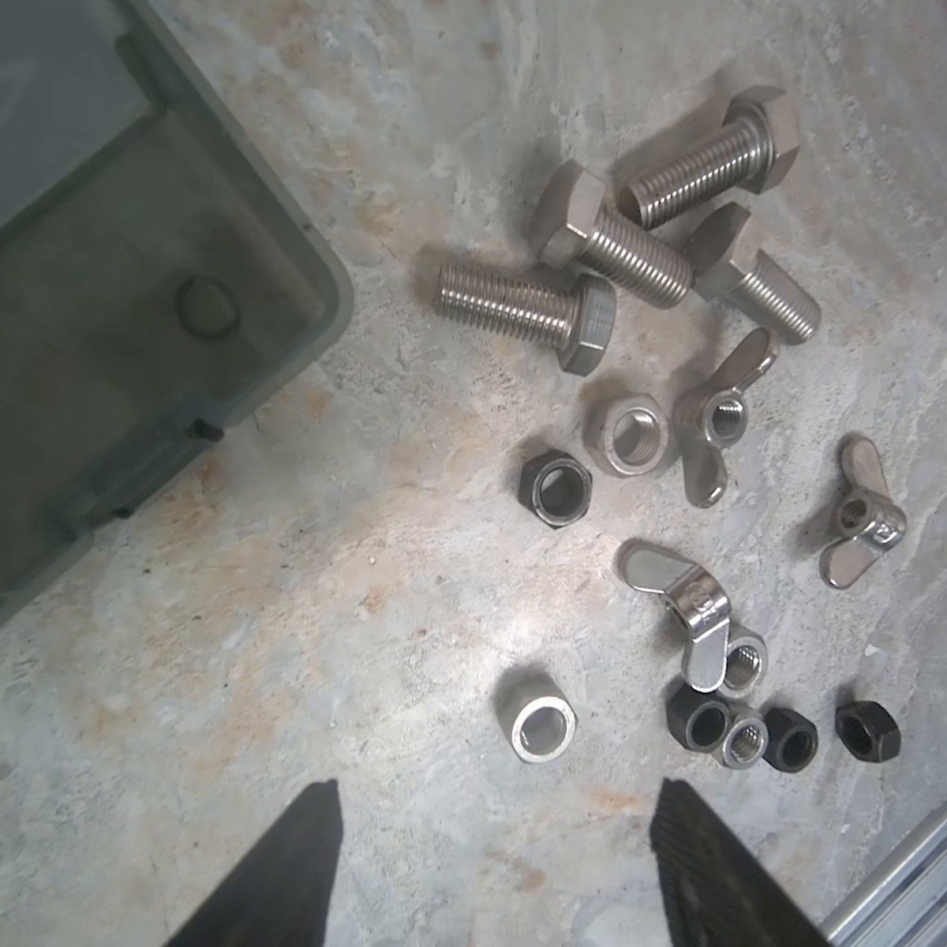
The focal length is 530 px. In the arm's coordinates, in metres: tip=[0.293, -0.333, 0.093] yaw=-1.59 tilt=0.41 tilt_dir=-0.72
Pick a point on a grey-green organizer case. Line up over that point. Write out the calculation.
Grey-green organizer case: pixel (52, 274)
Where the gripper would land: (424, 628)
Offset right in the picture ≈ -0.088 m
Offset up in the picture ≈ 0.096 m
Picture right, in the arm's axes = (cos(yaw), sin(yaw)) = (cos(-1.59), sin(-1.59)) = (-0.019, -1.000)
Picture up, in the arm's axes = (-sin(yaw), cos(yaw)) = (1.000, -0.019)
Move = offset right · picture right + offset up · picture up = -0.088 · (-0.019, -1.000) + 0.096 · (1.000, -0.019) = (0.098, 0.086) m
Goal = tip + move = (0.293, -0.333) + (0.098, 0.086) = (0.391, -0.247) m
Distance to move = √(0.098² + 0.086²) = 0.130 m
Already lined up (within 0.02 m)? 0.130 ≥ 0.02, so no
